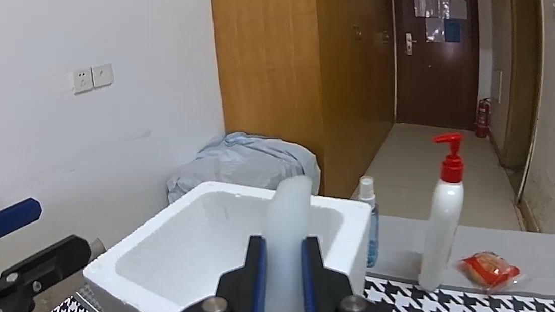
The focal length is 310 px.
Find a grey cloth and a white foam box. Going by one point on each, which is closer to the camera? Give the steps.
Grey cloth: at (238, 157), depth: about 147.6 cm
White foam box: at (168, 264), depth: about 25.7 cm
Compare the depths: 25.7 < 147.6
Answer: white foam box
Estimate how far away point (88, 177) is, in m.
1.024
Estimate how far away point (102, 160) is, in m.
1.071
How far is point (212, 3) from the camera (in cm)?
147.4
